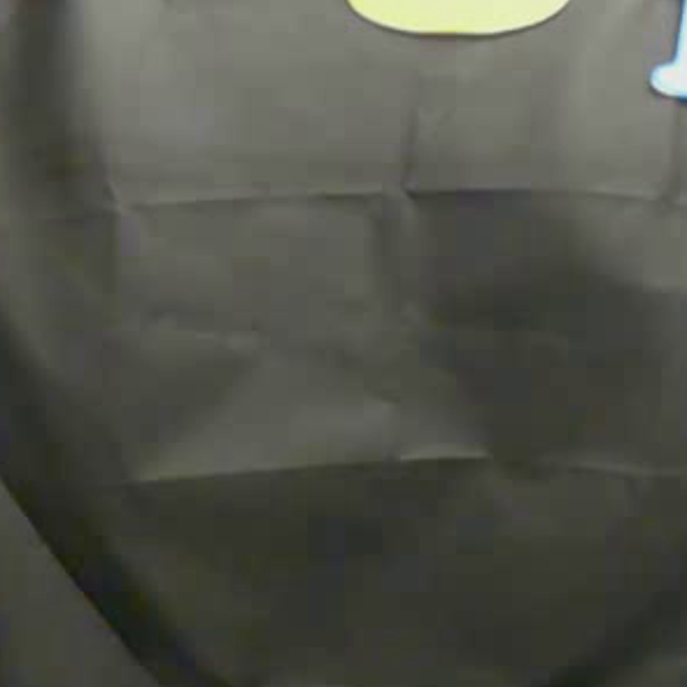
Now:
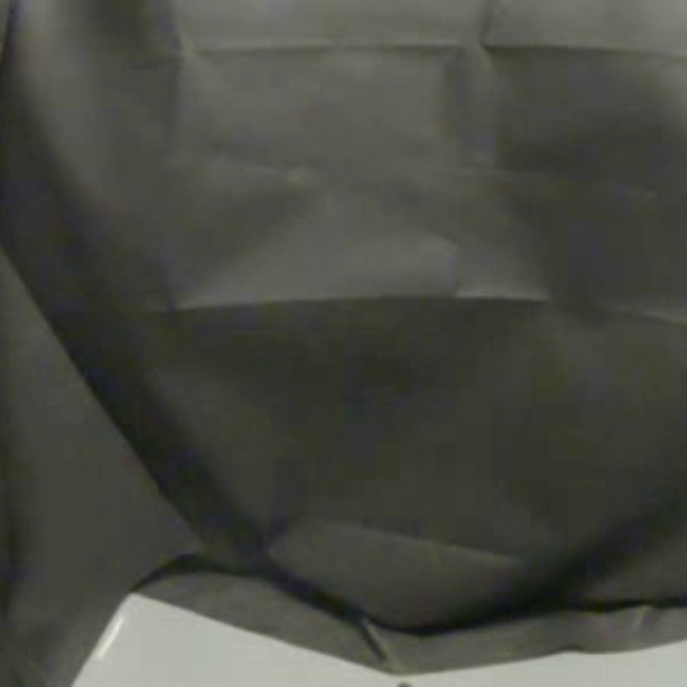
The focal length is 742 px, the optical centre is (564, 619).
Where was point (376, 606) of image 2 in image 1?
out of view
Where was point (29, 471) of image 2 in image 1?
[5, 636]
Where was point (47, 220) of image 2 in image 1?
[2, 388]
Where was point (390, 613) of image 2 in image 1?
out of view
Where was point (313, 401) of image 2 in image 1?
[272, 565]
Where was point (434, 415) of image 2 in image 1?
[388, 573]
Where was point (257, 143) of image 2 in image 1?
[197, 314]
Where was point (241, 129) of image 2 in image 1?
[180, 299]
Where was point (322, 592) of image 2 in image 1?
out of view
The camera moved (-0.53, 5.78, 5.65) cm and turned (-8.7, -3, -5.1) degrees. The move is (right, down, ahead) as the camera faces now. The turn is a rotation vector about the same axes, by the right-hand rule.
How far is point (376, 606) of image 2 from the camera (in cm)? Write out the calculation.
Same point in image 1: out of view, so can't triangulate
Depth ≈ 107.2 cm
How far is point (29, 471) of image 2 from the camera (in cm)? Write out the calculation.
Same point in image 1: (5, 636)
Lens distortion: too large to triangulate
Depth ≈ 79.3 cm
